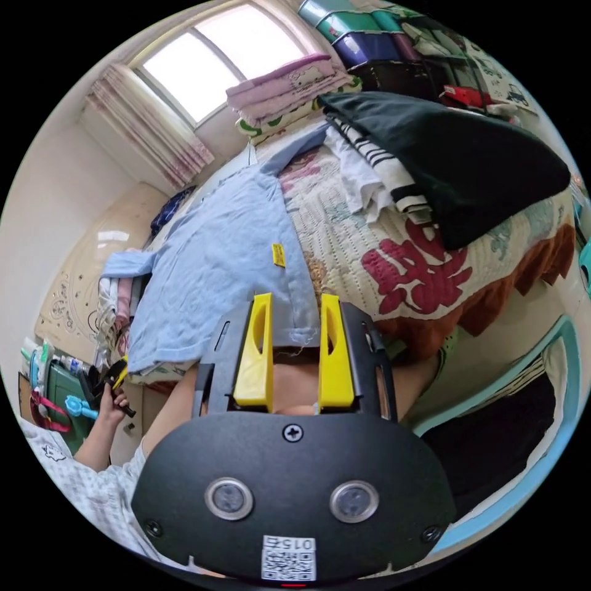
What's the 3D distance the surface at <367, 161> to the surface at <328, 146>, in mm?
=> 283 mm
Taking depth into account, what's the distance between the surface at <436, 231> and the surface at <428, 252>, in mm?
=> 35 mm
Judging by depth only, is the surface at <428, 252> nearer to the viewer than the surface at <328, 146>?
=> yes
